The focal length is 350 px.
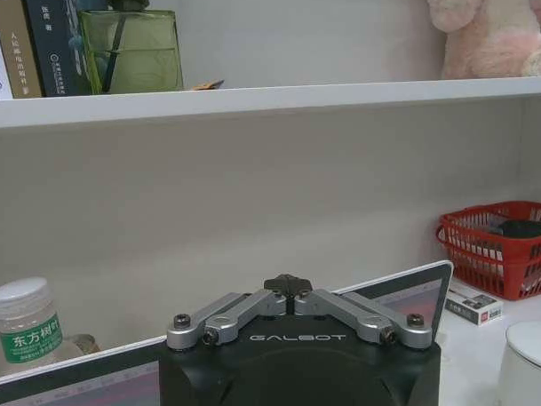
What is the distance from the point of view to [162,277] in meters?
0.53

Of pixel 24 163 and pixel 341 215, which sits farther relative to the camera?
pixel 341 215

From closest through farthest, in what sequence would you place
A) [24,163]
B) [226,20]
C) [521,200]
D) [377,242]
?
1. [24,163]
2. [226,20]
3. [377,242]
4. [521,200]

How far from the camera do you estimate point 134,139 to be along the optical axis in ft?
1.58

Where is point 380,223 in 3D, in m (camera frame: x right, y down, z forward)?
(0.205, 0.038, 0.654)

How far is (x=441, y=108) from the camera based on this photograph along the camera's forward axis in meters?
0.65

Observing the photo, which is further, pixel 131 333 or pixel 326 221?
pixel 326 221

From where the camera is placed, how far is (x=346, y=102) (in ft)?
1.03

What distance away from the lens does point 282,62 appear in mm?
534

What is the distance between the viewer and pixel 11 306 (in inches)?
10.55

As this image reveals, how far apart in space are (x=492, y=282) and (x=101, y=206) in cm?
64.0

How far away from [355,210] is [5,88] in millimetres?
519

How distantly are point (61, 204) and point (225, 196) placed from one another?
0.22 metres

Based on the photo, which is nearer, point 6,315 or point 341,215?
point 6,315

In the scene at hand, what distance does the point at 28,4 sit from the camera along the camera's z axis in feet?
0.86

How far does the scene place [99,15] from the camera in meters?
0.33

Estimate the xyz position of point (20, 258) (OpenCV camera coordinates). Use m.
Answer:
(-0.332, 0.073, 0.460)

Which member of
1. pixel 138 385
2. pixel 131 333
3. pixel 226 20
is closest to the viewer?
pixel 138 385

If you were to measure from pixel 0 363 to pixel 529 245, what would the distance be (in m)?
0.76

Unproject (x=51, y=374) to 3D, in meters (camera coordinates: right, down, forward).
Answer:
(-0.105, 0.083, 0.166)

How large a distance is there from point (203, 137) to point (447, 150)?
470 mm

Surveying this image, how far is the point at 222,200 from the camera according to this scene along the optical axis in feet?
1.78

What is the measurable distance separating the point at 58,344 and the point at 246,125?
0.37 meters
